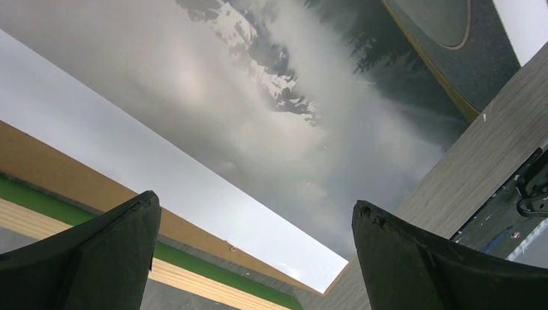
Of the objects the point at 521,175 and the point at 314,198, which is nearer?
the point at 314,198

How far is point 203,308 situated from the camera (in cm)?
25.3

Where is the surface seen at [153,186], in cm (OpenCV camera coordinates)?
(-7.5, 1.9, 19.7)

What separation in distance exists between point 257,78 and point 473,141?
225 mm

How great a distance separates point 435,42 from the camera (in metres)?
0.241

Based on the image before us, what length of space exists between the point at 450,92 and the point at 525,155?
0.155 metres

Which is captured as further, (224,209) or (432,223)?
(432,223)

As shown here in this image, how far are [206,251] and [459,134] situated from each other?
23.3cm

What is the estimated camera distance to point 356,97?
0.232 meters

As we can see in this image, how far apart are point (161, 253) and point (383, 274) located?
5.90 inches

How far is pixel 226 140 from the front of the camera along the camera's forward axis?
205 millimetres

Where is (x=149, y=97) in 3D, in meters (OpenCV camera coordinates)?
(-0.069, -0.032, 0.178)

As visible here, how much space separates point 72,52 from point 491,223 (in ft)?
1.378

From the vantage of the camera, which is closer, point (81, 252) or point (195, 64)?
point (81, 252)

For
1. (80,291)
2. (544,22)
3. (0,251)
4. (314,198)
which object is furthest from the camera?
(544,22)

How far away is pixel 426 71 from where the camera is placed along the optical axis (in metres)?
0.247

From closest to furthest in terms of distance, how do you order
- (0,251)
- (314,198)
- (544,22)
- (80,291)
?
(80,291) < (0,251) < (314,198) < (544,22)

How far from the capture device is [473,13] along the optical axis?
24.5 centimetres

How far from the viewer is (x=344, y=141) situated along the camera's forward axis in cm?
24.2

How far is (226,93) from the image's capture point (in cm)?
19.4

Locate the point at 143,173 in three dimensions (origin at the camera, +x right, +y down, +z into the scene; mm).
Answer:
(-78, 11, 192)

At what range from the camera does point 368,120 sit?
0.243 meters

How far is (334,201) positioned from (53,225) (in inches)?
7.47
